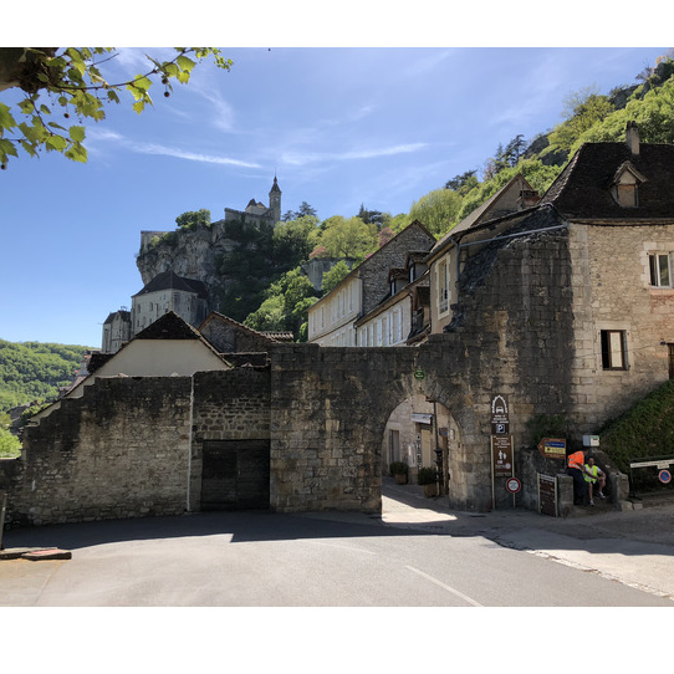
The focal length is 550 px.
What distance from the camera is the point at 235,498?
538 inches

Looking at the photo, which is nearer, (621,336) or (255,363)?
(621,336)

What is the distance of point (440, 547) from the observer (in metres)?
9.33

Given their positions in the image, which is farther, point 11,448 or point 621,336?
point 11,448

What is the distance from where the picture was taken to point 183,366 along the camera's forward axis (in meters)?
17.7

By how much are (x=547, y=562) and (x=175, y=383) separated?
9174 mm

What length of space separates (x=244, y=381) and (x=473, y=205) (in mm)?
46029

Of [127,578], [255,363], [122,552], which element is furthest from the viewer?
[255,363]

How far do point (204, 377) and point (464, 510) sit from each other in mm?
7257

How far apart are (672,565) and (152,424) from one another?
10.9 m

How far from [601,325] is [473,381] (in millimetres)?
3650

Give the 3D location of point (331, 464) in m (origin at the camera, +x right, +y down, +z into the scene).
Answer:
(-0.13, 3.04, 13.07)

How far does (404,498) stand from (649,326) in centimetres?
865

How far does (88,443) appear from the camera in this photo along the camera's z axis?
12962 millimetres

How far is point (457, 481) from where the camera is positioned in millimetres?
13961

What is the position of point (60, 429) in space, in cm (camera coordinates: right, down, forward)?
(-648, 217, 1283)

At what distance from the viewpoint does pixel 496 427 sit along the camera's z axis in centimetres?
1345

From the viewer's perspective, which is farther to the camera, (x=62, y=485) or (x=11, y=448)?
(x=11, y=448)

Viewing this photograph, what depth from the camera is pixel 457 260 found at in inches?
647

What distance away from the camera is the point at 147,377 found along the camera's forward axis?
13278 mm

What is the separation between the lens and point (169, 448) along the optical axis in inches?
528

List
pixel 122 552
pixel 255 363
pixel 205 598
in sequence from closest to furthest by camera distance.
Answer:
1. pixel 205 598
2. pixel 122 552
3. pixel 255 363

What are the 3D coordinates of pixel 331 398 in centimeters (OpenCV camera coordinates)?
(-14, 148, 1321)
